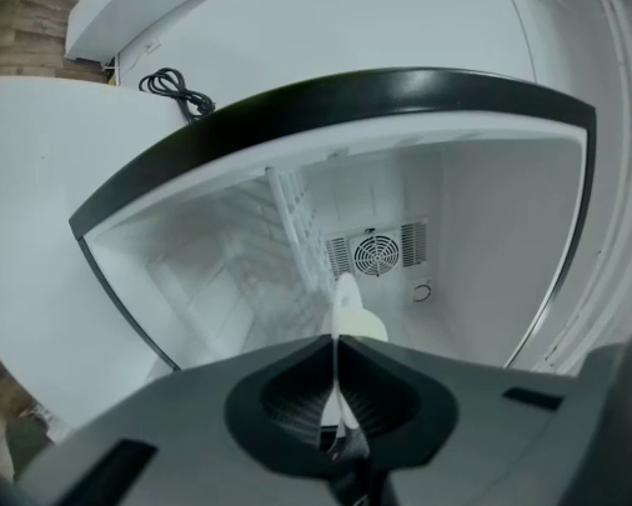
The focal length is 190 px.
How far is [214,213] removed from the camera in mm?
286

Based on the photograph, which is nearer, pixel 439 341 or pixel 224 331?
pixel 224 331

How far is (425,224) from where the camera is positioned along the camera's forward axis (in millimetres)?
290

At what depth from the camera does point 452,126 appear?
61mm

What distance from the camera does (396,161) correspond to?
246mm

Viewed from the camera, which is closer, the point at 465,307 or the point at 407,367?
the point at 407,367

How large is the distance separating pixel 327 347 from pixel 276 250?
25.0 centimetres

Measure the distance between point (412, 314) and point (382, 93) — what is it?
42.3cm

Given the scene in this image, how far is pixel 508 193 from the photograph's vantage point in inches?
5.22

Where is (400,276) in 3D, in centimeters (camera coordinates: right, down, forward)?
(16.3, 4.8, 34.3)

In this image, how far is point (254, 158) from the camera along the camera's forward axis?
76 mm

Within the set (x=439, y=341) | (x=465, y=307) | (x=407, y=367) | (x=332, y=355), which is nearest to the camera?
(x=407, y=367)

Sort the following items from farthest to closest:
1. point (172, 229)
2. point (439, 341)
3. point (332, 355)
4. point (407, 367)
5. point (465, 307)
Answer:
1. point (439, 341)
2. point (465, 307)
3. point (172, 229)
4. point (332, 355)
5. point (407, 367)

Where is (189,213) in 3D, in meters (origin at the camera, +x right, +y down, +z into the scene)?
(-0.176, -0.053, 0.235)

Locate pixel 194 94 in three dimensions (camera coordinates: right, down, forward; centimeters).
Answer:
(-25.1, -30.7, 27.3)

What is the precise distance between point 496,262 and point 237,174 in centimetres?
28.5

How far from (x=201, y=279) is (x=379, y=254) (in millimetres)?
277

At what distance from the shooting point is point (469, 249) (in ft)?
0.751

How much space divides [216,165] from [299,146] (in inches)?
1.55

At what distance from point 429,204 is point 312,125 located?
279 millimetres

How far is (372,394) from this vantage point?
0.249 ft

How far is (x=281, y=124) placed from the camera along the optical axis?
68mm

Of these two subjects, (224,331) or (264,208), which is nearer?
(224,331)
